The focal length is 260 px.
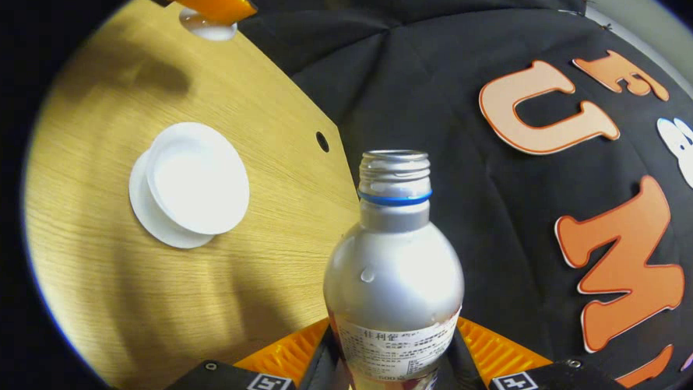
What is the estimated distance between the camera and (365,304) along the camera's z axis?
8.0 centimetres

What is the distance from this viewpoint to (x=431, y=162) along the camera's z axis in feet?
1.834

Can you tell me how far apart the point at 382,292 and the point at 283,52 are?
806mm

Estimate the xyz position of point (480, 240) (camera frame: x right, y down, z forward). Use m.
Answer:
(0.275, 0.107, 0.458)

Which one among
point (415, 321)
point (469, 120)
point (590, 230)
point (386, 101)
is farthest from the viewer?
point (386, 101)

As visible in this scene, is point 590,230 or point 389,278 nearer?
point 389,278

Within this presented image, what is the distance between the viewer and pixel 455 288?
8.3 cm

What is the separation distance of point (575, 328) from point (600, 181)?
1.230 feet

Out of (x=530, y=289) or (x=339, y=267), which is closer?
(x=339, y=267)

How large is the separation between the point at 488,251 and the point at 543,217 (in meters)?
0.144

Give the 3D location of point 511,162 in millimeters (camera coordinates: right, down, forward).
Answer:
(353, -88, 456)

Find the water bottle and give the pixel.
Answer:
(394, 266)

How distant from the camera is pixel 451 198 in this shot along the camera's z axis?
0.517 m

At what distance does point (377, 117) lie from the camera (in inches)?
25.82

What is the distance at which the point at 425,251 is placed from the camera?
0.084 metres

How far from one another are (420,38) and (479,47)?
0.182 metres

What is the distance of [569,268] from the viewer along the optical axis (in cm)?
33.0

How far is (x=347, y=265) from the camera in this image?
0.291 ft
